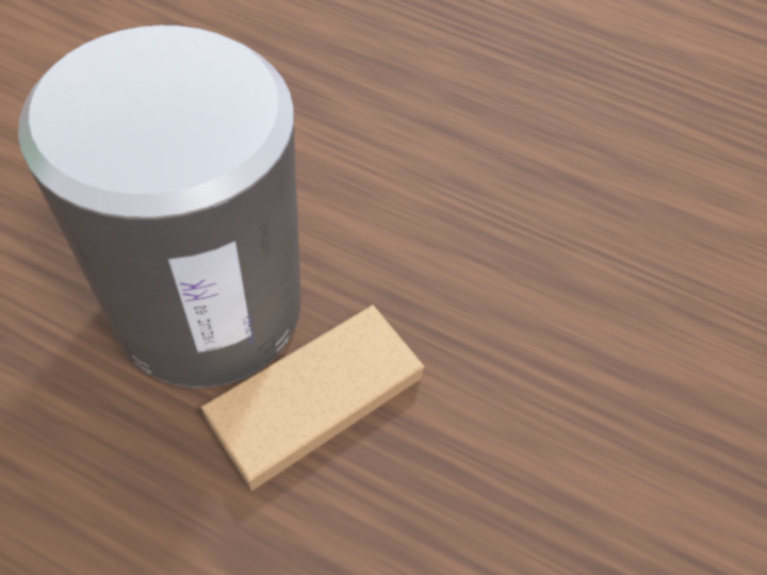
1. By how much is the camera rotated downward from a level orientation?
57 deg
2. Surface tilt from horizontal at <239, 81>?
0 deg
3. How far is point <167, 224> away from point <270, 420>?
9 cm
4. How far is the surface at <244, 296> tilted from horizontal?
90 deg
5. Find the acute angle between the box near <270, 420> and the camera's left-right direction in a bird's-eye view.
37 deg
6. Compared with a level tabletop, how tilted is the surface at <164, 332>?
90 deg
